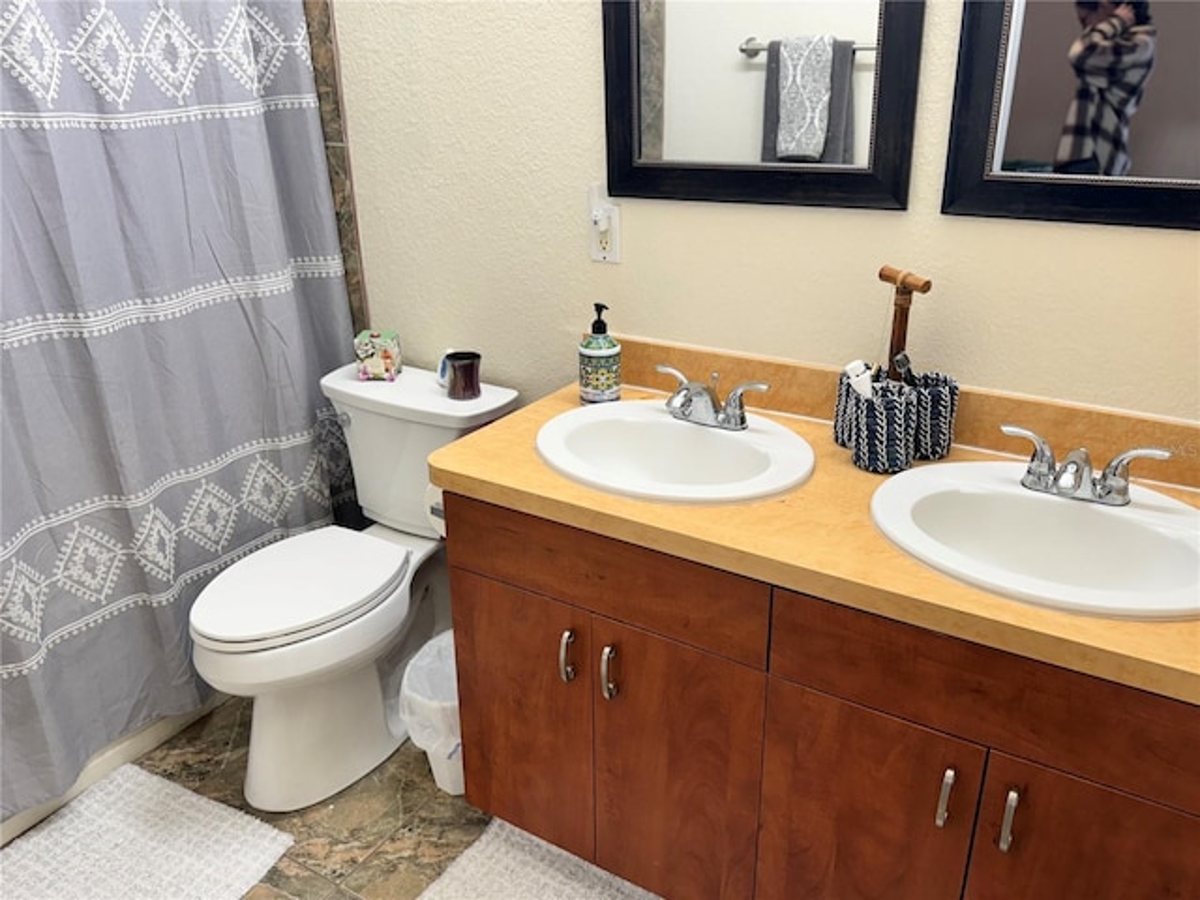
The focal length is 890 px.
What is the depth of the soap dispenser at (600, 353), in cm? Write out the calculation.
Edges: (600, 302), (599, 402)
Real size ≈ 18.8 cm
Size in the image = √((600 − 599)² + (402 − 302)²) = 100 px
Distance from the camera = focal length × real size / size in the image = 890 × 18.8 / 100 = 167.3 cm
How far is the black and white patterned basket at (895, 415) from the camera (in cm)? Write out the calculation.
Edges: (833, 422), (954, 422)
Real size ≈ 18.8 cm
Size in the image = 954 − 833 = 121 px
Distance from the camera = focal length × real size / size in the image = 890 × 18.8 / 121 = 138.3 cm
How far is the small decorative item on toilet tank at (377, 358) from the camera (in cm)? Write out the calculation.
Edges: (373, 330), (373, 381)
Real size ≈ 11.5 cm
Size in the image = 381 − 330 = 51 px
Distance from the camera = focal length × real size / size in the image = 890 × 11.5 / 51 = 200.7 cm
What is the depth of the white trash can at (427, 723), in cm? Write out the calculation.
Edges: (440, 632), (453, 796)
Real size ≈ 33.9 cm
Size in the image = √((453 − 440)² + (796 − 632)²) = 165 px
Distance from the camera = focal length × real size / size in the image = 890 × 33.9 / 165 = 182.9 cm
